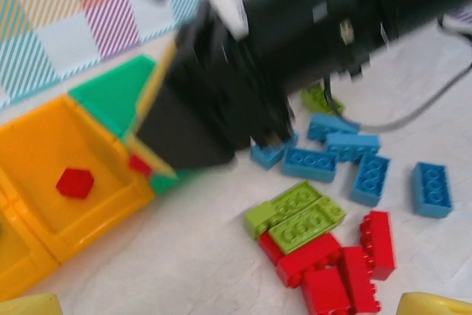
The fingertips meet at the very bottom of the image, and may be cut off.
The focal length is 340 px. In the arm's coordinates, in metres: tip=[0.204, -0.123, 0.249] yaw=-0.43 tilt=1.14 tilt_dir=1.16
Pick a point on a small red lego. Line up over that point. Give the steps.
Small red lego: at (74, 183)
Going straight down, the gripper lands: below the image
Offset right in the image ≈ -0.194 m
Offset up in the image ≈ 0.224 m
Image right, in the arm's axes = (cos(yaw), sin(yaw)) = (cos(-0.43), sin(-0.43)) = (0.909, -0.417)
Image up, in the arm's axes = (-sin(yaw), cos(yaw)) = (0.417, 0.909)
Move = offset right × image right + offset up × image up = -0.194 × (0.909, -0.417) + 0.224 × (0.417, 0.909) = (-0.083, 0.285) m
Goal = tip + move = (0.204, -0.123) + (-0.083, 0.285) = (0.121, 0.162) m
Distance to move = √((-0.083)² + 0.285²) = 0.297 m
Already lined up (within 0.02 m)? 0.297 ≥ 0.02, so no
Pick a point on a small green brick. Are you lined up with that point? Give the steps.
Small green brick: at (258, 218)
Going straight down, the gripper lands: below the image
Offset right in the image ≈ 0.024 m
Offset up in the image ≈ 0.164 m
Image right, in the arm's axes = (cos(yaw), sin(yaw)) = (cos(-0.43), sin(-0.43)) = (0.909, -0.417)
Image up, in the arm's axes = (-sin(yaw), cos(yaw)) = (0.417, 0.909)
Move = offset right × image right + offset up × image up = 0.024 × (0.909, -0.417) + 0.164 × (0.417, 0.909) = (0.090, 0.139) m
Goal = tip + move = (0.204, -0.123) + (0.090, 0.139) = (0.294, 0.016) m
Distance to move = √(0.090² + 0.139²) = 0.166 m
Lined up (within 0.02 m)? 0.166 ≥ 0.02, so no
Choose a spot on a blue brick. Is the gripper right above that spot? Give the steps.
Blue brick: at (432, 201)
Going straight down, the gripper lands: below the image
Offset right in the image ≈ 0.217 m
Offset up in the image ≈ 0.185 m
Image right, in the arm's axes = (cos(yaw), sin(yaw)) = (cos(-0.43), sin(-0.43)) = (0.909, -0.417)
Image up, in the arm's axes = (-sin(yaw), cos(yaw)) = (0.417, 0.909)
Move = offset right × image right + offset up × image up = 0.217 × (0.909, -0.417) + 0.185 × (0.417, 0.909) = (0.274, 0.078) m
Goal = tip + move = (0.204, -0.123) + (0.274, 0.078) = (0.478, -0.045) m
Distance to move = √(0.274² + 0.078²) = 0.285 m
Lined up (within 0.02 m)? 0.285 ≥ 0.02, so no
